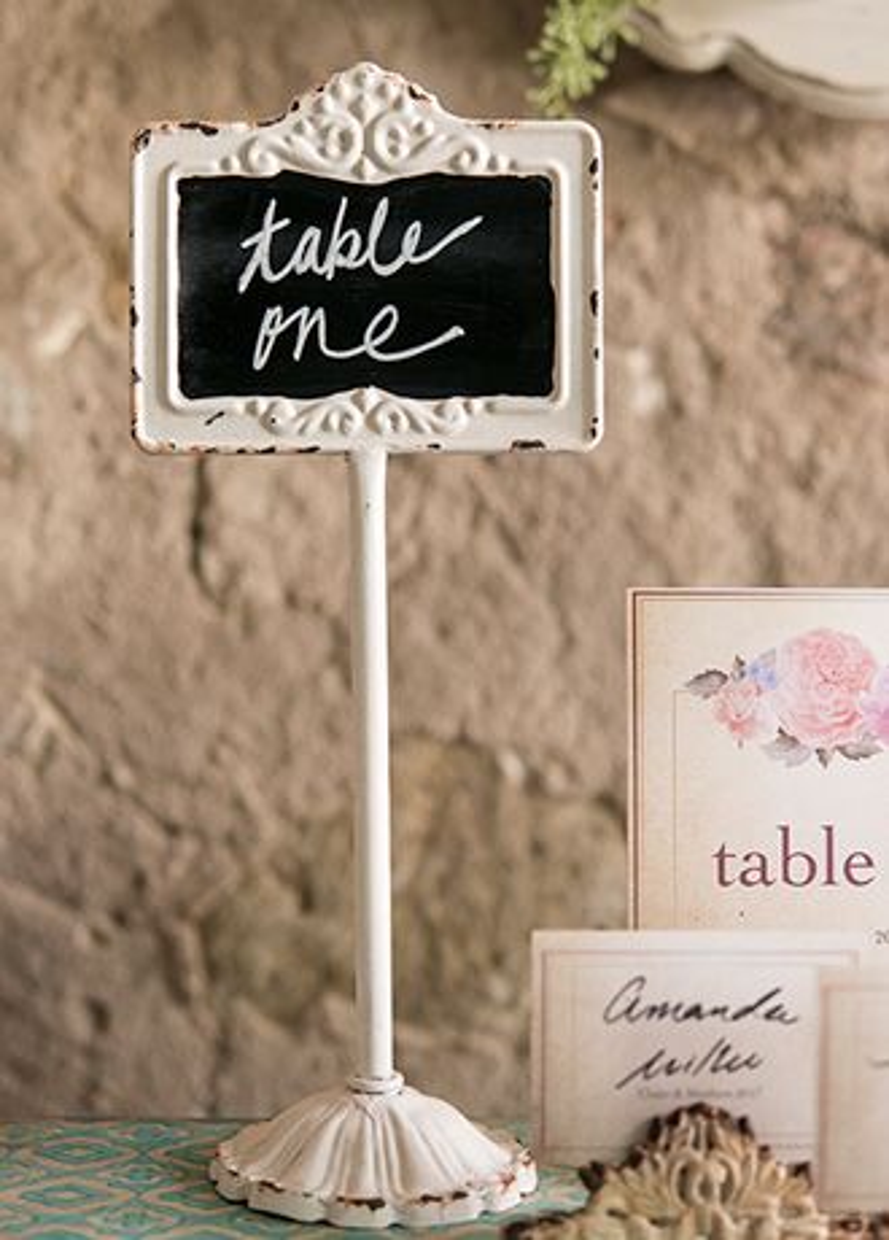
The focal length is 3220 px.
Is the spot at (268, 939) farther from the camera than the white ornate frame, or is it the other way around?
spot at (268, 939)
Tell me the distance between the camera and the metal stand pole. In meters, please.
0.795
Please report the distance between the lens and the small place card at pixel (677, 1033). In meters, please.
0.758
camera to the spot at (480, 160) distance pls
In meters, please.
0.781
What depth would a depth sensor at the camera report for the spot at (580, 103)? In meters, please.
0.893
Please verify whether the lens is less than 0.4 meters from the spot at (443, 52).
Nope.
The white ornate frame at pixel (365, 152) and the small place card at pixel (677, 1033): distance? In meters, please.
0.224
